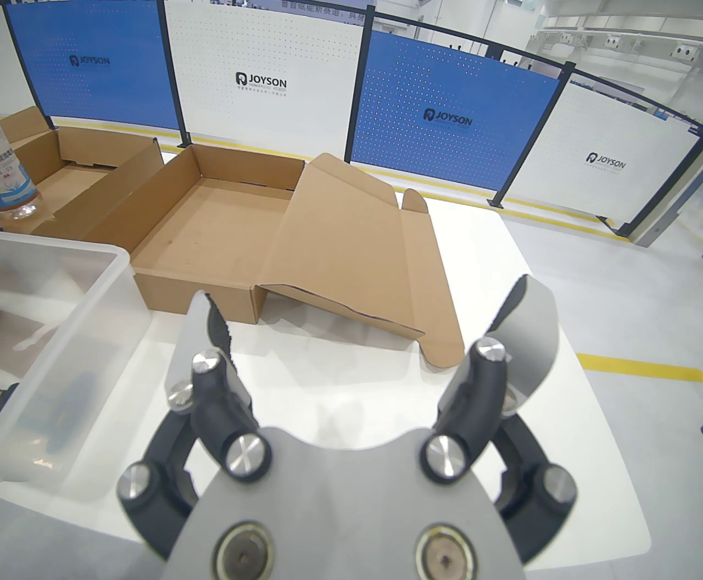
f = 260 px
- Say the depth of the spot at pixel <218, 405>. (in feet)
- 0.2ft
- Say the depth of the spot at pixel <601, 131>. (in feet)
- 6.3ft
- Say the depth of the spot at pixel <96, 57>. (in feet)
- 6.2ft
- Say the depth of the spot at pixel <276, 16>. (in feet)
- 5.6ft
- Say the depth of the spot at pixel <280, 289>. (in feet)
- 0.9ft
